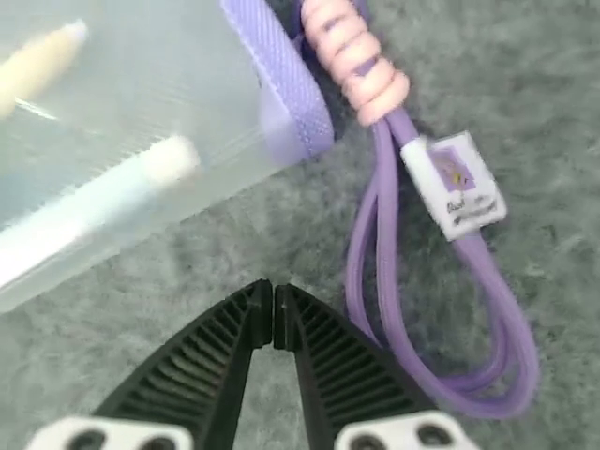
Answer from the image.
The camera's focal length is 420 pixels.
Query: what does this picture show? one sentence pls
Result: A gripper's two black ribbed fingers point toward a purple looped cord with a pink coiled wrap and a small white tag, next to a translucent pouch with purple trim holding pen-like items, on a mottled grey surface.
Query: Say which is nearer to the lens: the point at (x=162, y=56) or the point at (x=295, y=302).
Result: point at (x=295, y=302)
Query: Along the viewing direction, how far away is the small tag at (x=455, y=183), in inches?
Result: 4.8
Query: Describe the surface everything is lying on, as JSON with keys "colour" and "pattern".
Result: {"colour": "grey", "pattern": "mottled"}
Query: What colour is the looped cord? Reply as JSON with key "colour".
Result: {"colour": "purple"}
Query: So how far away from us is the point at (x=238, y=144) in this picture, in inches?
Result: 5.3
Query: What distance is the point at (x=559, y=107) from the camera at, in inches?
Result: 5.3
